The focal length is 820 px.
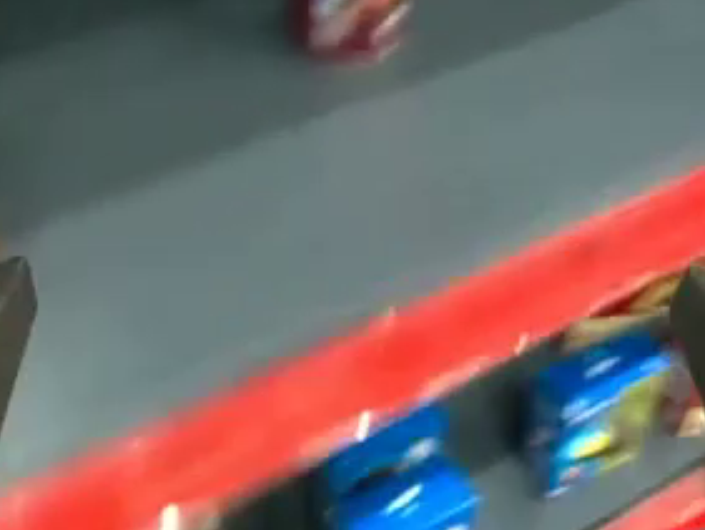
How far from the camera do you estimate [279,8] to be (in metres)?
0.494

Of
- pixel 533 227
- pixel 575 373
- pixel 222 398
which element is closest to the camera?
pixel 222 398

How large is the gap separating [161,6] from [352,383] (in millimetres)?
292

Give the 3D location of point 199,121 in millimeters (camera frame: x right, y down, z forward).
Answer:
(-78, -71, 415)

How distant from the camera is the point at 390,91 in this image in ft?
1.418

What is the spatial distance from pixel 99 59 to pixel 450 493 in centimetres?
36.0

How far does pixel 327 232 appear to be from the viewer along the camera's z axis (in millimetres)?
354

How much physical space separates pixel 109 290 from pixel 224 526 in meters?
0.386

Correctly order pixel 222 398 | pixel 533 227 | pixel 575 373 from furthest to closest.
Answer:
1. pixel 575 373
2. pixel 533 227
3. pixel 222 398

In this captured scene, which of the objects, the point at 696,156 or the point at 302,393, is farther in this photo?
the point at 696,156

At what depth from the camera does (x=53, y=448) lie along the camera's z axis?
27.5 centimetres

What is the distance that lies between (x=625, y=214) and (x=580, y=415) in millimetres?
307

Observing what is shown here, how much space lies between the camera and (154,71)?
450 millimetres

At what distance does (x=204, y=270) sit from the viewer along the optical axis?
1.112 ft

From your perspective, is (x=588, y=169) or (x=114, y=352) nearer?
(x=114, y=352)

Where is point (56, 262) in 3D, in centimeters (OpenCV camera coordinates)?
(-12.7, -0.1, 34.4)

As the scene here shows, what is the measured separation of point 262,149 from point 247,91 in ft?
0.168

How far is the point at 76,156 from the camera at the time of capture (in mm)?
396

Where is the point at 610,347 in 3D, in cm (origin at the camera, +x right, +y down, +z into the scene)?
(20.4, 6.7, 66.7)

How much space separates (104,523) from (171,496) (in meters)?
0.026

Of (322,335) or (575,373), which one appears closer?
(322,335)

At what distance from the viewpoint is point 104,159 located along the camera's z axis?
395 millimetres

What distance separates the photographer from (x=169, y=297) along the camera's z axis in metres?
0.328
